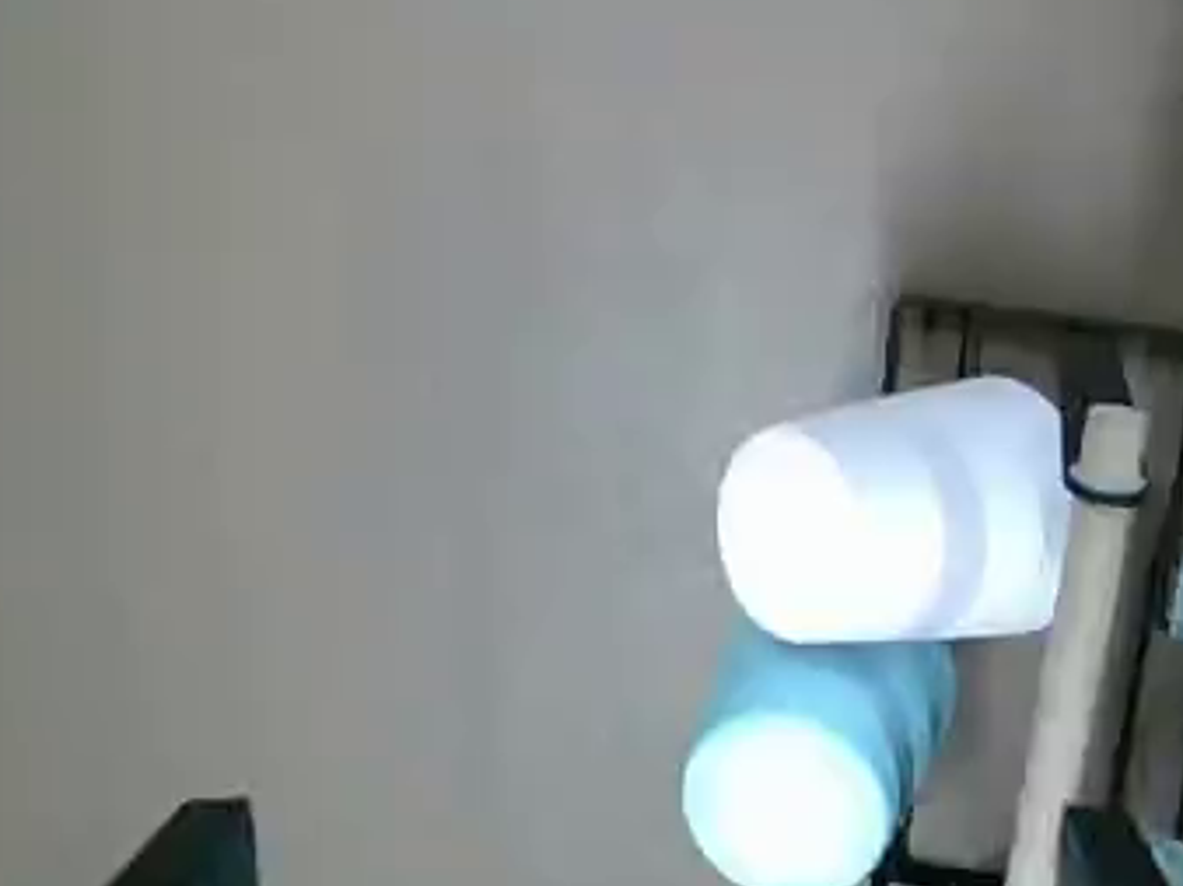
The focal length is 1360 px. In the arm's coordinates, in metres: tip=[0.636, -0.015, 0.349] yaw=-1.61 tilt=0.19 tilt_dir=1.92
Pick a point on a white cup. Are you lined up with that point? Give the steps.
White cup: pixel (890, 509)
Spot straight below the gripper: (858, 416)
Error right in the image ~ 0.010 m
Error up in the image ~ -0.021 m
Image right, in the arm's axes = (cos(yaw), sin(yaw)) = (cos(-1.61), sin(-1.61)) = (-0.039, -0.999)
Image up, in the arm's axes = (-sin(yaw), cos(yaw)) = (0.999, -0.039)
Move = error right * image right + error up * image up = 0.010 * (-0.039, -0.999) + (-0.021) * (0.999, -0.039) = (-0.021, -0.009) m
Goal = tip + move = (0.636, -0.015) + (-0.021, -0.009) = (0.615, -0.024) m
Distance to move = sqrt((-0.021)**2 + (-0.009)**2) = 0.023 m
Lined up (within 0.02 m)? 0.023 >= 0.02, so no
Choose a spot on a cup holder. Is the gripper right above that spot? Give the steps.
Cup holder: pixel (1062, 684)
Spot straight below the gripper: (858, 416)
Error right in the image ~ 0.053 m
Error up in the image ~ -0.055 m
Image right, in the arm's axes = (cos(yaw), sin(yaw)) = (cos(-1.61), sin(-1.61)) = (-0.039, -0.999)
Image up, in the arm's axes = (-sin(yaw), cos(yaw)) = (0.999, -0.039)
Move = error right * image right + error up * image up = 0.053 * (-0.039, -0.999) + (-0.055) * (0.999, -0.039) = (-0.057, -0.051) m
Goal = tip + move = (0.636, -0.015) + (-0.057, -0.051) = (0.579, -0.066) m
Distance to move = sqrt((-0.057)**2 + (-0.051)**2) = 0.076 m
Lined up (within 0.02 m)? 0.076 >= 0.02, so no
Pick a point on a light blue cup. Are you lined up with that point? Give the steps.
Light blue cup: pixel (810, 768)
Spot straight below the gripper: (858, 416)
Error right in the image ~ -0.009 m
Error up in the image ~ -0.087 m
Image right, in the arm's axes = (cos(yaw), sin(yaw)) = (cos(-1.61), sin(-1.61)) = (-0.039, -0.999)
Image up, in the arm's axes = (-sin(yaw), cos(yaw)) = (0.999, -0.039)
Move = error right * image right + error up * image up = -0.009 * (-0.039, -0.999) + (-0.087) * (0.999, -0.039) = (-0.087, 0.012) m
Goal = tip + move = (0.636, -0.015) + (-0.087, 0.012) = (0.549, -0.003) m
Distance to move = sqrt((-0.087)**2 + 0.012**2) = 0.088 m
Lined up (within 0.02 m)? 0.088 >= 0.02, so no
